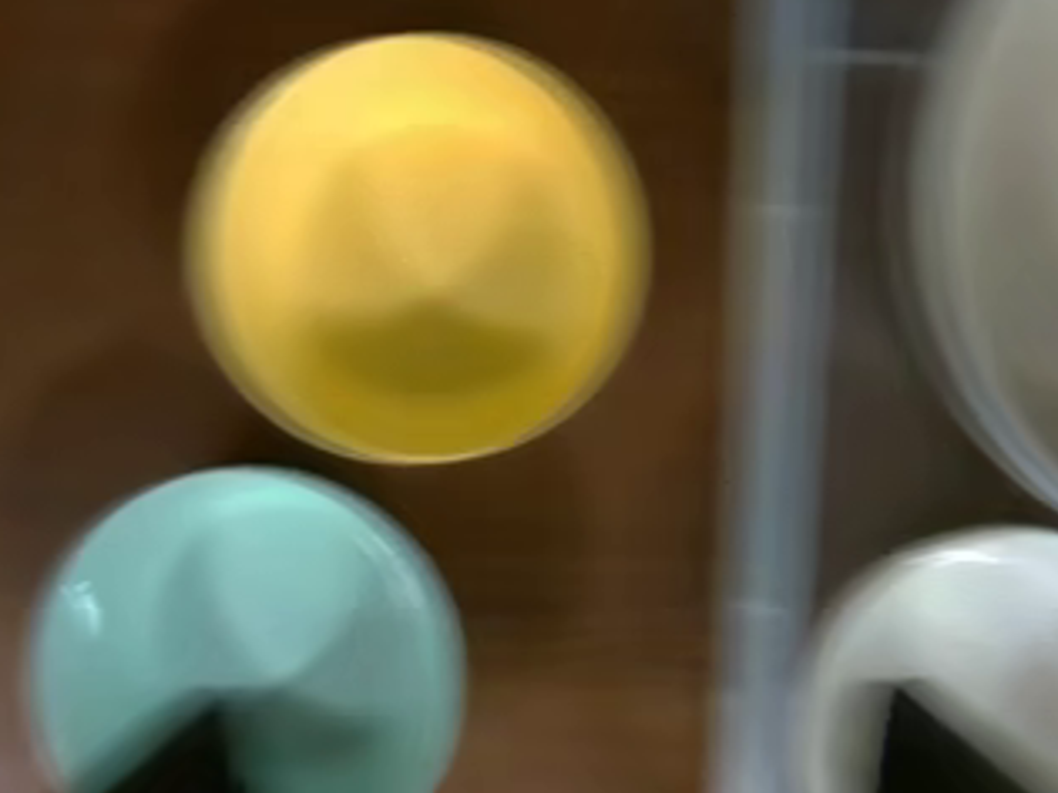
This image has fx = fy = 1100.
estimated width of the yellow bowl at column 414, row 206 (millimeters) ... 140
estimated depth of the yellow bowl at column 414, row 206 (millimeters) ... 349
